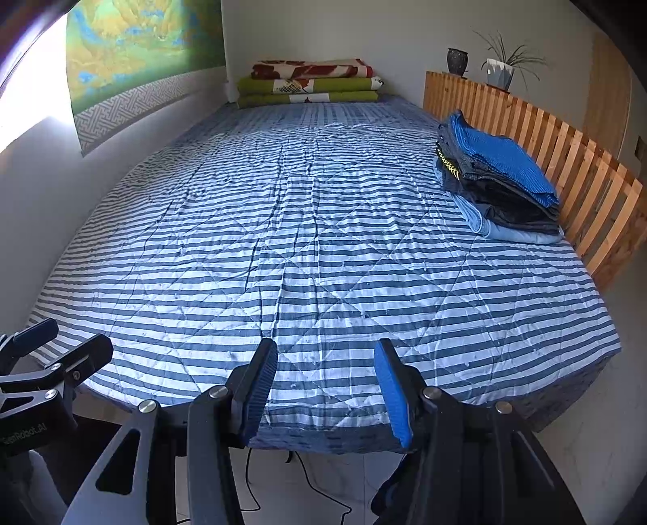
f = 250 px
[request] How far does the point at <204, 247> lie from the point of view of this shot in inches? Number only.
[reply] 15.4
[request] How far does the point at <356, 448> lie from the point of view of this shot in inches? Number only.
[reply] 10.6
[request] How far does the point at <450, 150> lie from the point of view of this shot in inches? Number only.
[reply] 16.8
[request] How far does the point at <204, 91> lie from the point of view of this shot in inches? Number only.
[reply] 44.0
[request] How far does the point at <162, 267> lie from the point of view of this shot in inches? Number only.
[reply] 14.5
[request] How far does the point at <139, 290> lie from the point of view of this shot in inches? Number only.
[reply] 13.2
